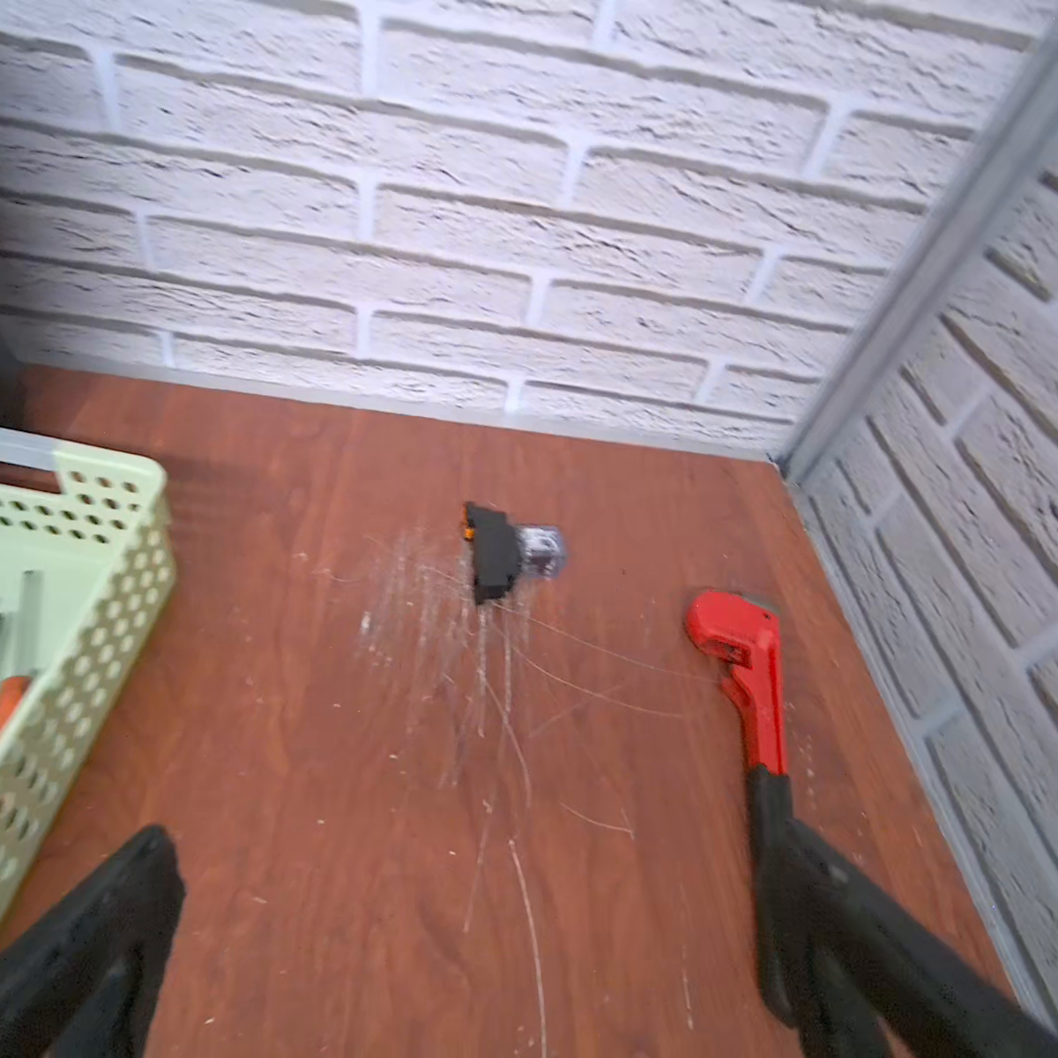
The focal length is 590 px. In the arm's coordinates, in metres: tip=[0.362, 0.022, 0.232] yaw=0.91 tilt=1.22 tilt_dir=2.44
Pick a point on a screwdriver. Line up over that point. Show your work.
Screwdriver: at (23, 626)
Going straight down, the gripper lands at: (418, 1026)
Gap right in the picture ≈ -0.243 m
Gap up in the picture ≈ 0.164 m
Picture right, in the arm's axes = (cos(yaw), sin(yaw)) = (cos(0.91), sin(0.91)) = (0.614, 0.790)
Picture up, in the arm's axes = (-sin(yaw), cos(yaw)) = (-0.790, 0.614)
Move = gap right × picture right + gap up × picture up = -0.243 × (0.614, 0.790) + 0.164 × (-0.790, 0.614) = (-0.279, -0.091) m
Target = tip + move = (0.362, 0.022) + (-0.279, -0.091) = (0.083, -0.069) m
Distance to move = √((-0.279)² + (-0.091)²) = 0.293 m
Lined up already (within 0.02 m)? 0.293 ≥ 0.02, so no
